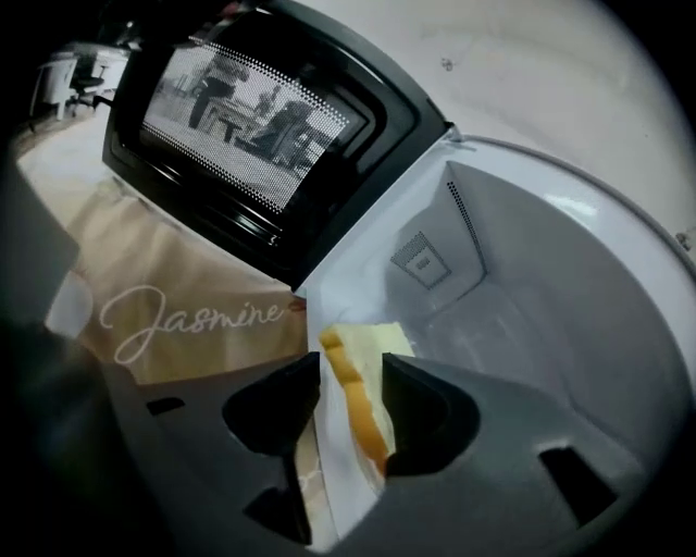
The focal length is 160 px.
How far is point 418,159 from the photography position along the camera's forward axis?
123 mm

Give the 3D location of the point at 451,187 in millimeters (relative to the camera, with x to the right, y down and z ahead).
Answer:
(105, -88, 140)

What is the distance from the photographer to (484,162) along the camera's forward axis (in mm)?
94

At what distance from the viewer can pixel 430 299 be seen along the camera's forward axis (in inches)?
12.36

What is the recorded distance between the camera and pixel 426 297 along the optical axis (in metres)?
0.31

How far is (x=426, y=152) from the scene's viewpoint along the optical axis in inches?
4.69

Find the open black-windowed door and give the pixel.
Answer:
(261, 119)

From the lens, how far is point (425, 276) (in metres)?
0.27

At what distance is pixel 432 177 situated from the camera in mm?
134

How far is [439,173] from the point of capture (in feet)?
0.43
